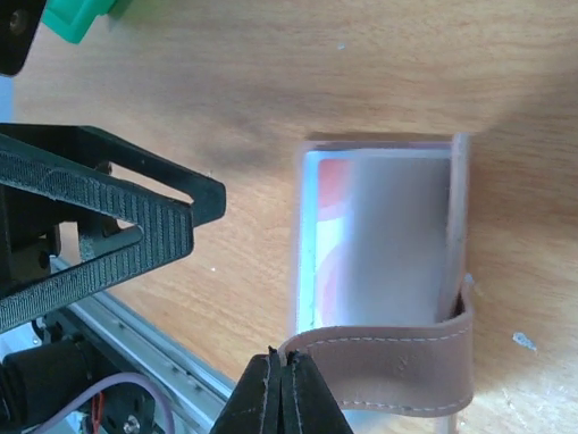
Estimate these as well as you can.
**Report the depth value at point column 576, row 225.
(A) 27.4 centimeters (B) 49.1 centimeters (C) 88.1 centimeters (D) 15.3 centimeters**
(D)

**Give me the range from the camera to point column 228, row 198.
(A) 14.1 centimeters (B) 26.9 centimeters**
(B)

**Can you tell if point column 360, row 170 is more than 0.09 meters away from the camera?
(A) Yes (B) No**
(A)

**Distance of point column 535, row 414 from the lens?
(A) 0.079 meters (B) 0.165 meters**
(B)

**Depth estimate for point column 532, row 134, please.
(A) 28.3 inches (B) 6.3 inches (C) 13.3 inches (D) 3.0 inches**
(B)

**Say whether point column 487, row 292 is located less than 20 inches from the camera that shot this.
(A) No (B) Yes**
(B)

